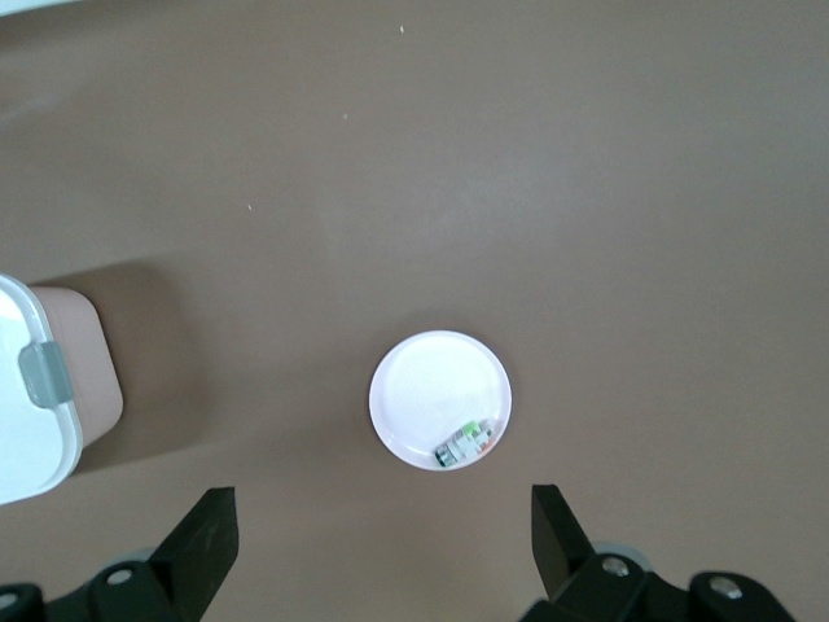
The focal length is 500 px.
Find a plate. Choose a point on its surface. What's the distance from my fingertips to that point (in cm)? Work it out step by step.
Where the fingertips would meet: pixel (384, 495), depth ≈ 16.4 cm
Plate: pixel (438, 381), depth ≈ 66.0 cm
Ahead = object depth − fingertip depth = 66.0 − 16.4 = 49.6 cm
Right of the fingertips ≈ 3.8 cm
Down from the fingertips ≈ 3.0 cm
Total distance = √(ahead² + right² + down²) = √(49.6² + 3.8² + 3.0²) = 49.8 cm
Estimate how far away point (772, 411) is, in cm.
67.2
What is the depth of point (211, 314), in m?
0.653
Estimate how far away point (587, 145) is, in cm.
63.6
